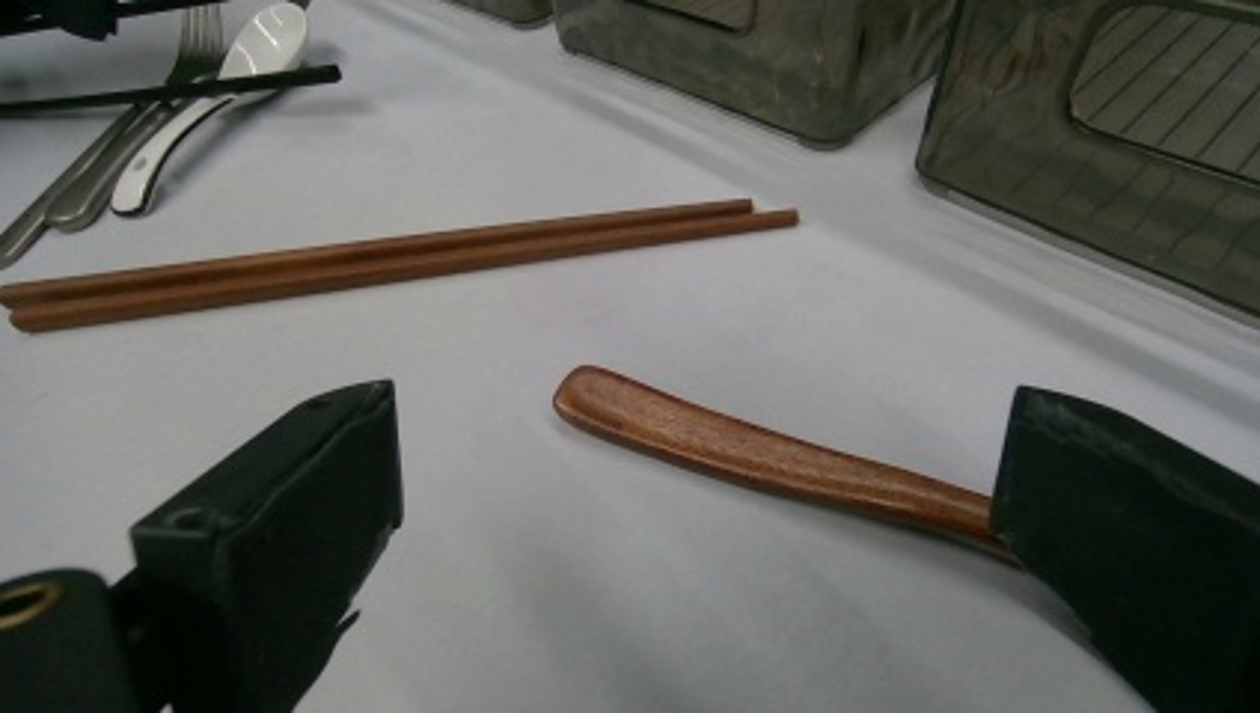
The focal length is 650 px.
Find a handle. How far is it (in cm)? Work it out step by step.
Pixel: (631, 414)
Endpoints: (777, 491), (794, 440)
Size in pixels = sqrt((794 - 777)**2 + (491 - 440)**2) = 54 px
Physical size ~ 1.2 cm
Depth = focal length * physical size / size in pixels = 650 * 1.2 / 54 = 14.4 cm
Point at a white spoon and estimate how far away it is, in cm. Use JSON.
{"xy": [268, 46], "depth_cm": 30.3}
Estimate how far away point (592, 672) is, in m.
0.12
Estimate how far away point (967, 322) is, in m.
0.16
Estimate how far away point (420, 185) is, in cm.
23.5
